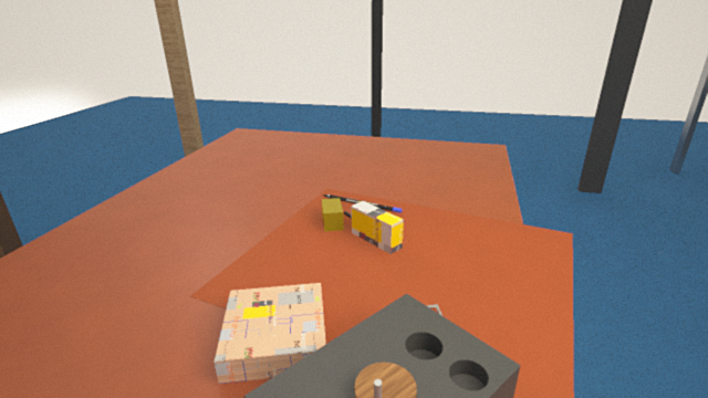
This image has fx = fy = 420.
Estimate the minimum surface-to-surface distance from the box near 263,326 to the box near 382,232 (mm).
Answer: 132
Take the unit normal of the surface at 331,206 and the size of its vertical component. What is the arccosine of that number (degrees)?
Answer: 0
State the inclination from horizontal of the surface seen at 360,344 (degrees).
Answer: 0
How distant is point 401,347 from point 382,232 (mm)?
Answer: 230
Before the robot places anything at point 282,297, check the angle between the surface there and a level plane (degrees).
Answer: 0
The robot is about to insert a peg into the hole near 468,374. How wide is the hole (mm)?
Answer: 31
